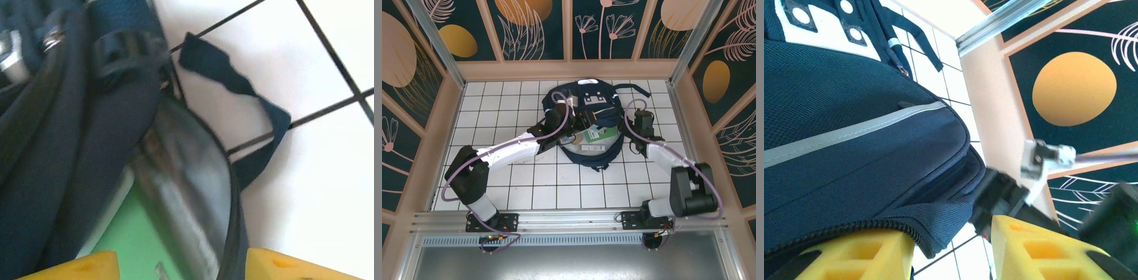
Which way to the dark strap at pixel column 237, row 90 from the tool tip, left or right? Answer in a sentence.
In this image, the dark strap at pixel column 237, row 90 sits on the gripper's right.
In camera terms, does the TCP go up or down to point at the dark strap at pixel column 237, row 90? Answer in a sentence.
For the jaws to point directly at the dark strap at pixel column 237, row 90, the camera frame direction is up.
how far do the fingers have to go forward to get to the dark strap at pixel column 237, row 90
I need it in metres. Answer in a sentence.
In the pointing direction, the distance still to close between the jaws and the dark strap at pixel column 237, row 90 is 0.137 meters.
